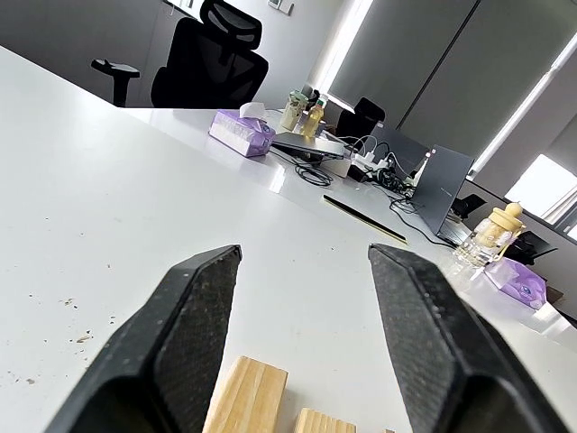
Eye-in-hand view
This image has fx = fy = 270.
- farther from camera: the point at x=56, y=296 or the point at x=359, y=373?
= point at x=359, y=373
- farther from camera: the point at x=318, y=239 or the point at x=79, y=322?
= point at x=318, y=239
- farther from camera: the point at x=204, y=325 or the point at x=168, y=199?
= point at x=168, y=199
- Please tell me the depth of the point at x=436, y=153 as seen from the camera. In centimeters, please. Leave out the unit.
= 97
- Taking depth into account, what's the distance between the point at x=318, y=239 and the point at x=56, y=296? In centimeters, please. Leave out the unit.
= 31
- Find the real distance, not the image one, between the point at x=168, y=199 and the point at x=436, y=153. In centimeters, please. Leave out the unit.
= 95
